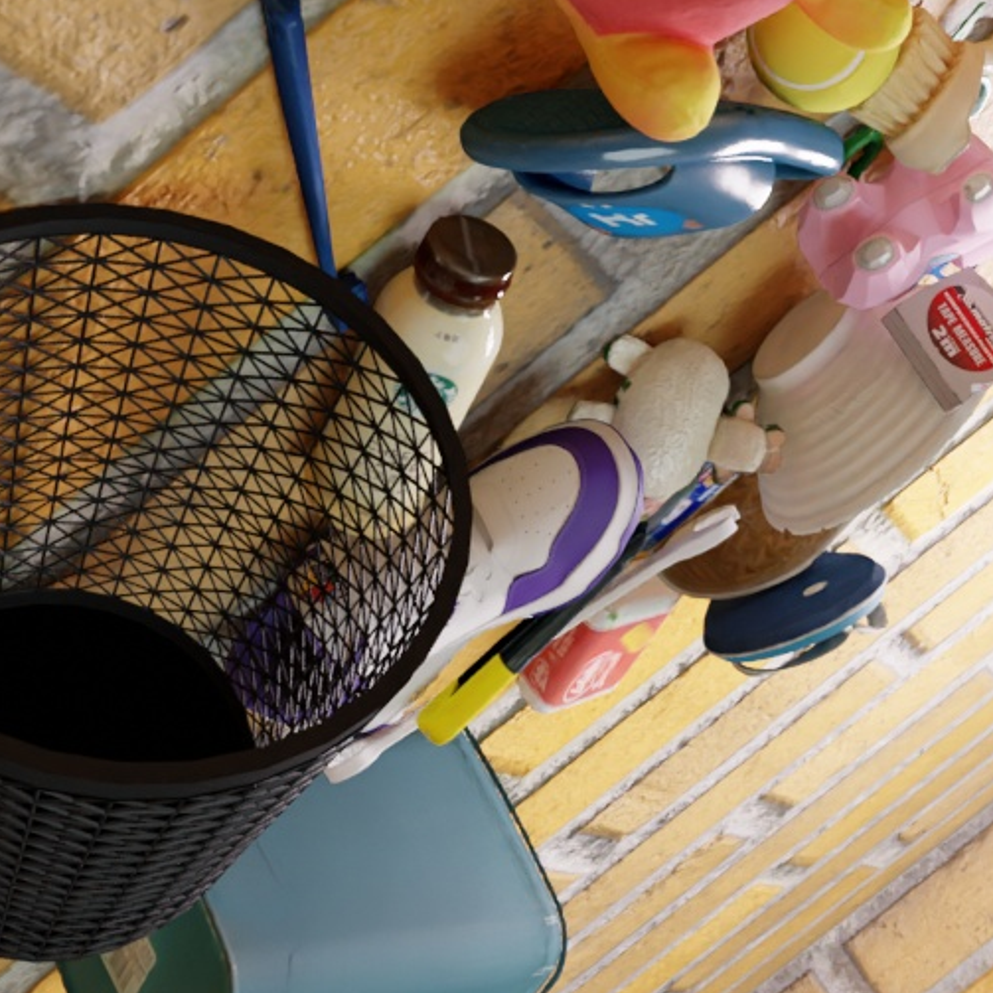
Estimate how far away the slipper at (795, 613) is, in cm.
115.7
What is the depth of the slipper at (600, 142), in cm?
74.5
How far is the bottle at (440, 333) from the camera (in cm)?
79.2
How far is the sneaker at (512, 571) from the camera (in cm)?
90.5
